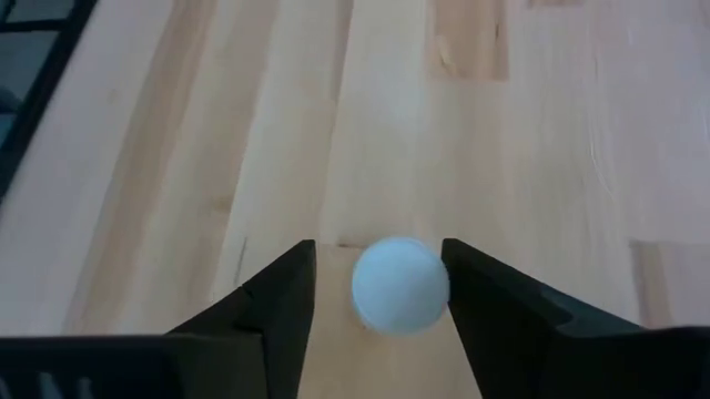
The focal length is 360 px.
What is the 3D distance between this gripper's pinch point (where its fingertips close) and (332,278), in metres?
0.056

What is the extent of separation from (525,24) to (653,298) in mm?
143

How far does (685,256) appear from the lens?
0.140 m

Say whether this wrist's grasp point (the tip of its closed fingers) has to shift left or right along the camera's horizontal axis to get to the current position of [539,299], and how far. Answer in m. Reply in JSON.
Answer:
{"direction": "right", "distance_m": 0.026}

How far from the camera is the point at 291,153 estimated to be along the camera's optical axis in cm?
18.5

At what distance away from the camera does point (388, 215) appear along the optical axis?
0.165 meters

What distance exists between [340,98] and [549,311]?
15.2cm

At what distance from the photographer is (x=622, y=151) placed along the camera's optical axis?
159 millimetres

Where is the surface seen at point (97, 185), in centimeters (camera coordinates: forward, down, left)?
(19.6, -0.5, 13.9)

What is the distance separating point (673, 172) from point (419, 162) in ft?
0.350

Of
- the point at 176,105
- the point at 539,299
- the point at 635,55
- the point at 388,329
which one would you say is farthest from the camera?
the point at 176,105

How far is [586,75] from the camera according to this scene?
175 mm

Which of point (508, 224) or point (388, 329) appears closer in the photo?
point (388, 329)

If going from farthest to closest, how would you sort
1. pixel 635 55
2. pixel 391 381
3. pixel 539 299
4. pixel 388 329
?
pixel 635 55
pixel 391 381
pixel 388 329
pixel 539 299

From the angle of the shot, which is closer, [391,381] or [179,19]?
[391,381]

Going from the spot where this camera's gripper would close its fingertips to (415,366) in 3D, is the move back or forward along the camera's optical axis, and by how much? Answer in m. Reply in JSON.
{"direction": "forward", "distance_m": 0.032}

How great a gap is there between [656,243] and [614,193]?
0.080 ft

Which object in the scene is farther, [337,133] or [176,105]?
[176,105]

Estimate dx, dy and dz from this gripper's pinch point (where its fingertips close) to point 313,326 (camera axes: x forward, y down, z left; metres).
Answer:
(0.044, 0.037, 0.027)

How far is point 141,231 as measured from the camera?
18.2 centimetres

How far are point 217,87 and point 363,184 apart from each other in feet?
0.350

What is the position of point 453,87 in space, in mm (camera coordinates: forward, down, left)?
(184, -55, -51)

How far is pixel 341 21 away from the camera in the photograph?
0.694 feet

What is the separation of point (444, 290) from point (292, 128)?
0.415ft

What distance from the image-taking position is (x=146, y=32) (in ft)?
0.767

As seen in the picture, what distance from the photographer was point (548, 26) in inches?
7.42

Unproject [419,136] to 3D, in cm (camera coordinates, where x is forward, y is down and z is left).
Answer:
(17.7, -2.9, -3.3)
